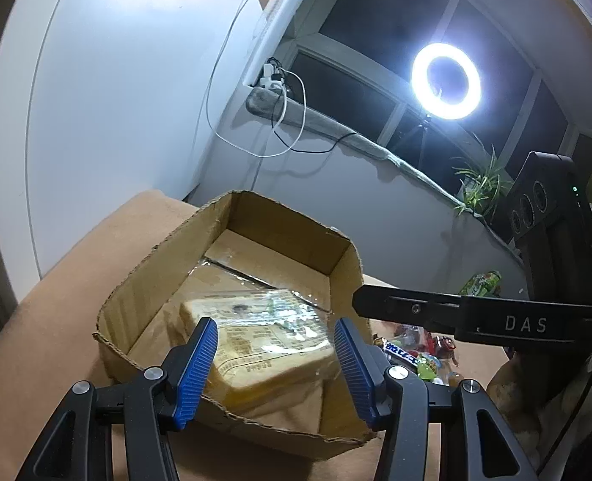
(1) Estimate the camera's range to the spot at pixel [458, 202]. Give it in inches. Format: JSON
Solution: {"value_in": 29.8}
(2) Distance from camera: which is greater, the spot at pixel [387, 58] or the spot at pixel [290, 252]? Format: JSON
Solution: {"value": "spot at pixel [387, 58]"}
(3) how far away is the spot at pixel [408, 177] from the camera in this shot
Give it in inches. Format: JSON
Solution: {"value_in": 28.9}
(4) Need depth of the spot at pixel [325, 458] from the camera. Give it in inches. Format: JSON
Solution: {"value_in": 4.8}
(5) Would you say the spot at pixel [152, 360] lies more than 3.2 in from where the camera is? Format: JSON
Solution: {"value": true}
